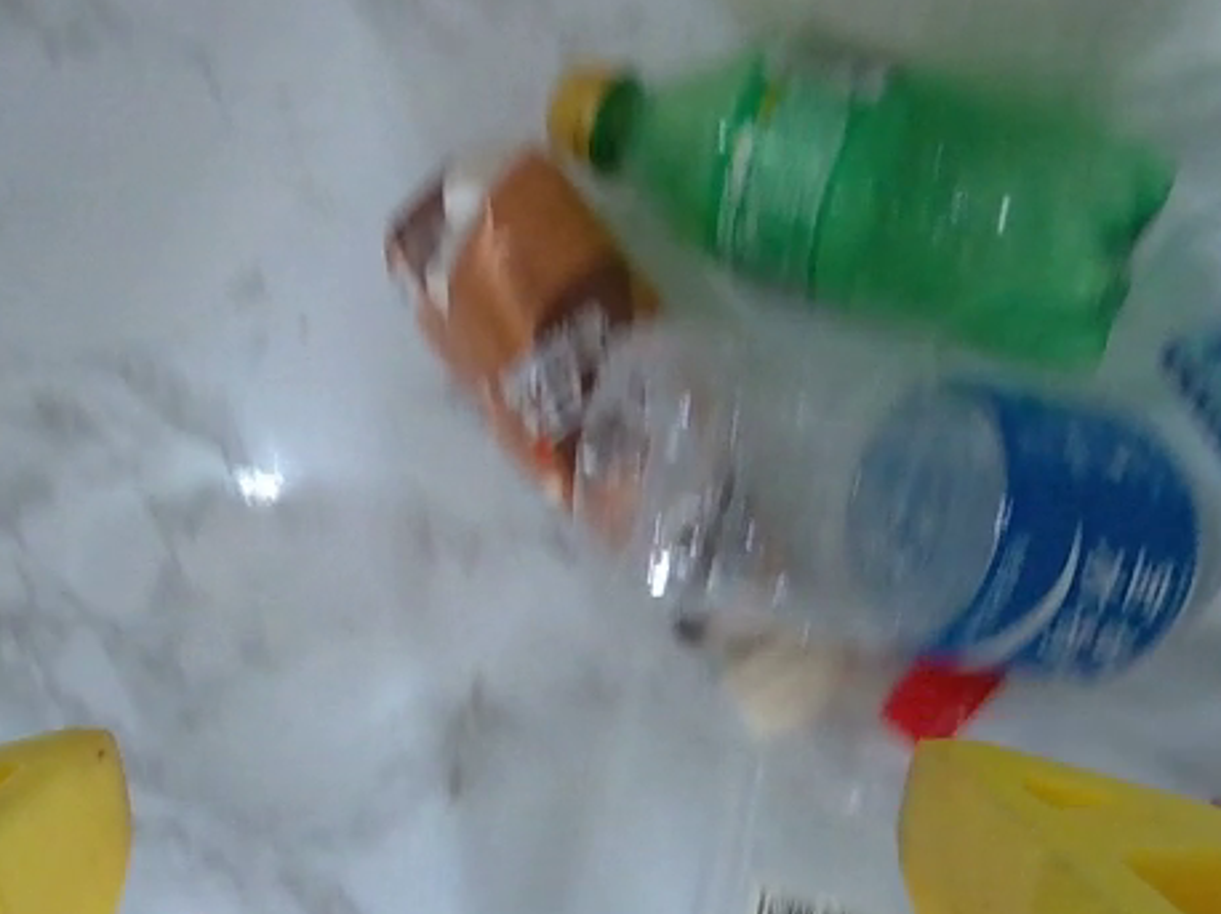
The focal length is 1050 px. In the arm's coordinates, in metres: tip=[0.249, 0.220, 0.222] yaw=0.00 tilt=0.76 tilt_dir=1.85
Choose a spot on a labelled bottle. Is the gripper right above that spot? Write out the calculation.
Labelled bottle: at (891, 510)
Spot straight below the gripper: (709, 737)
Offset right in the picture ≈ 0.044 m
Offset up in the picture ≈ 0.045 m
Picture right, in the arm's axes = (cos(yaw), sin(yaw)) = (cos(0.00), sin(0.00)) = (1.000, 0.000)
Picture up, in the arm's axes = (-sin(yaw), cos(yaw)) = (0.000, 1.000)
Move = offset right × picture right + offset up × picture up = 0.044 × (1.000, 0.000) + 0.045 × (0.000, 1.000) = (0.044, 0.045) m
Target = tip + move = (0.249, 0.220) + (0.044, 0.045) = (0.293, 0.265) m
Length of the move = √(0.044² + 0.045²) = 0.063 m
Lined up (within 0.02 m)? 0.063 ≥ 0.02, so no
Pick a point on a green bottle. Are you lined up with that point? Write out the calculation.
Green bottle: at (910, 193)
Spot straight below the gripper: (709, 737)
Offset right in the picture ≈ 0.058 m
Offset up in the picture ≈ 0.125 m
Picture right, in the arm's axes = (cos(yaw), sin(yaw)) = (cos(0.00), sin(0.00)) = (1.000, 0.000)
Picture up, in the arm's axes = (-sin(yaw), cos(yaw)) = (0.000, 1.000)
Move = offset right × picture right + offset up × picture up = 0.058 × (1.000, 0.000) + 0.125 × (0.000, 1.000) = (0.058, 0.125) m
Target = tip + move = (0.249, 0.220) + (0.058, 0.125) = (0.307, 0.345) m
Length of the move = √(0.058² + 0.125²) = 0.138 m
Lined up (within 0.02 m)? 0.138 ≥ 0.02, so no
